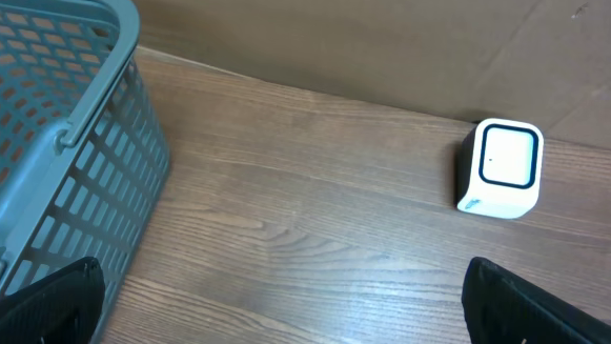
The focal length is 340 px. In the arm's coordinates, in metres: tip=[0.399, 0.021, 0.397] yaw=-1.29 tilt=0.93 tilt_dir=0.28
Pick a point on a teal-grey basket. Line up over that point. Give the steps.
Teal-grey basket: at (56, 150)
Spot straight below the gripper: (278, 320)
Offset right in the image ≈ -0.180 m
Offset up in the image ≈ 0.115 m
Image right, in the arm's axes = (cos(yaw), sin(yaw)) = (cos(-1.29), sin(-1.29)) = (0.277, -0.961)
Image up, in the arm's axes = (-sin(yaw), cos(yaw)) = (0.961, 0.277)
Move = offset right × image right + offset up × image up = -0.180 × (0.277, -0.961) + 0.115 × (0.961, 0.277) = (0.061, 0.205) m
Target = tip + move = (0.399, 0.021) + (0.061, 0.205) = (0.460, 0.226) m
Distance to move = √(0.061² + 0.205²) = 0.214 m
Lined up already (within 0.02 m)? 0.214 ≥ 0.02, so no
